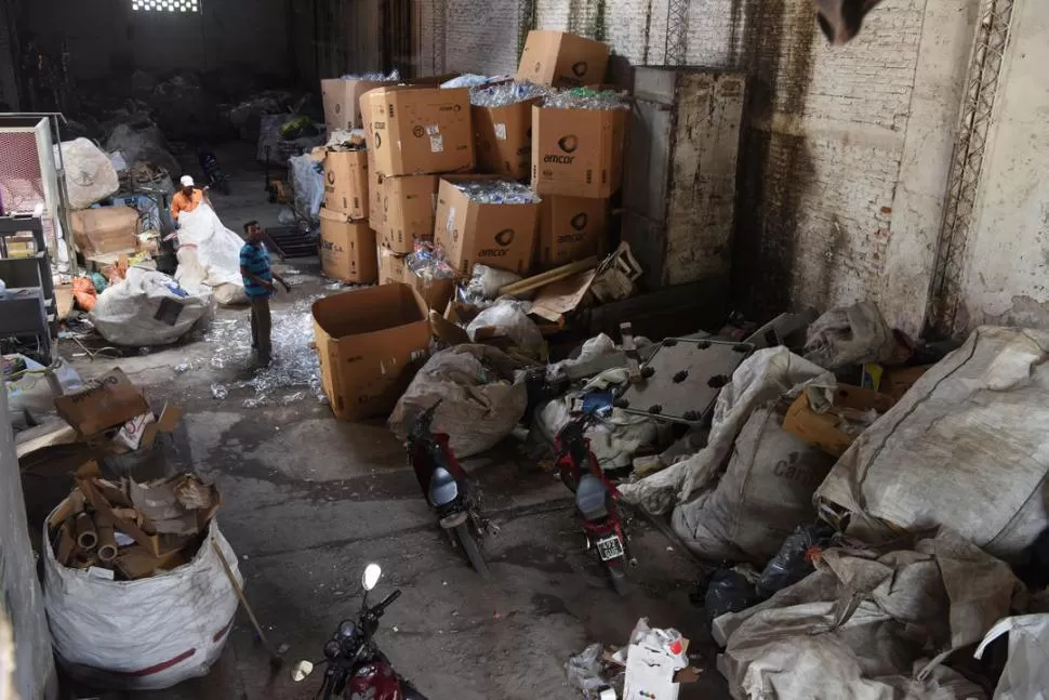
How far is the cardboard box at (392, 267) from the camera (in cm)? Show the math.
Endpoints: (383, 246), (383, 284)
Real span ≈ 38.0 cm
Span in the image = 284 - 246 = 38 px
Focal length ≈ 840 px
Depth = focal length · real span / span in the image = 840 · 38.0 / 38 = 840.0 cm
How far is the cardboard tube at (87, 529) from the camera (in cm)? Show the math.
Endpoints: (81, 513), (89, 550)
Real span ≈ 15.2 cm
Span in the image = √((89 - 81)² + (550 - 513)²) = 38 px
Depth = focal length · real span / span in the image = 840 · 15.2 / 38 = 336.0 cm
